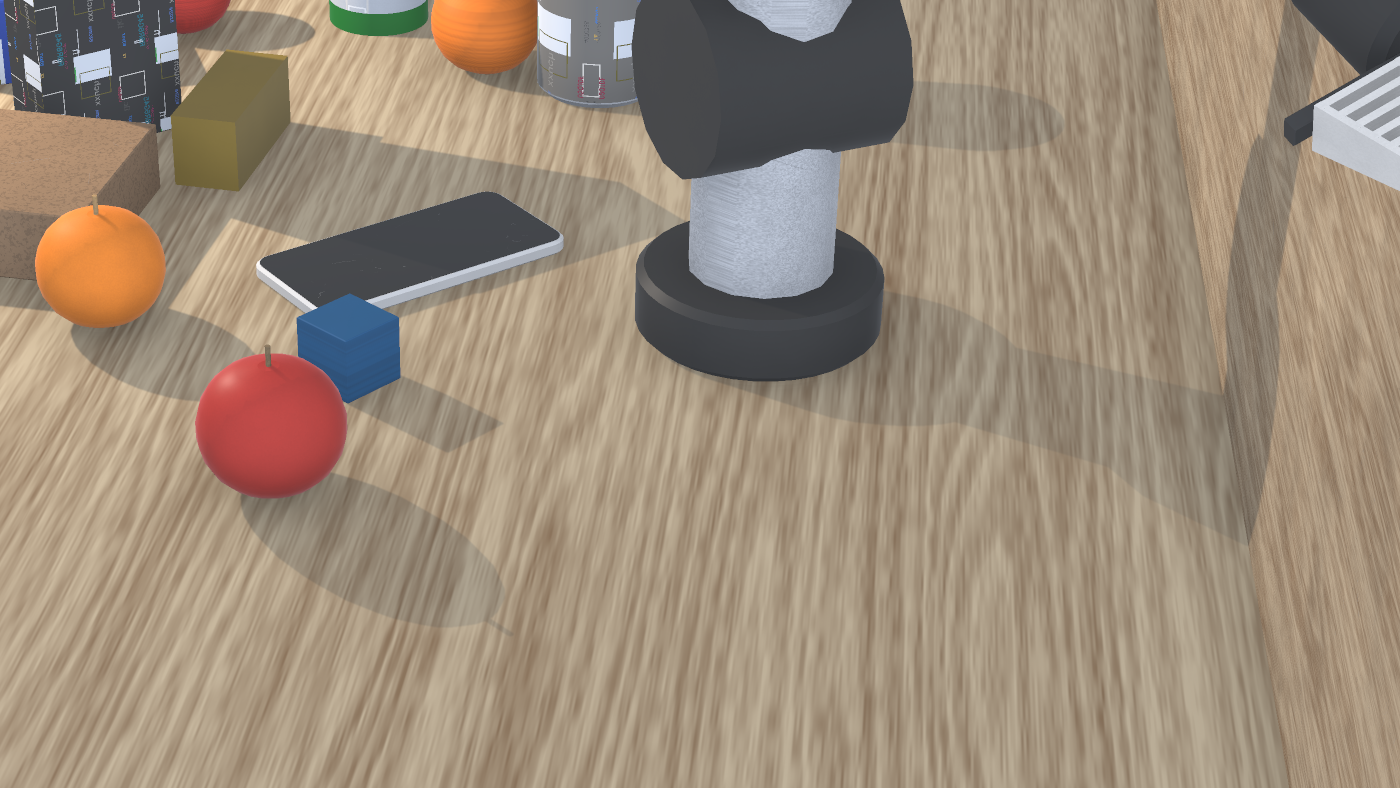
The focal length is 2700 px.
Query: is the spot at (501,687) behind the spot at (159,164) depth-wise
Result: No
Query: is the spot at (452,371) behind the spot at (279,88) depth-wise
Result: No
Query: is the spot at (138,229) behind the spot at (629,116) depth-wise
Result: No
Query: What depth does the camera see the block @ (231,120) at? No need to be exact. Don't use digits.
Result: One hundred fifty centimetres
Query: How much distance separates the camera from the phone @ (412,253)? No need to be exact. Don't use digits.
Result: One hundred forty-four centimetres
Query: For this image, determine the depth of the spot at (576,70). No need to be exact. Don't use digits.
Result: One hundred sixty-two centimetres
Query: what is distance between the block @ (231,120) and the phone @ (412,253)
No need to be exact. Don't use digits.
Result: Fourteen centimetres
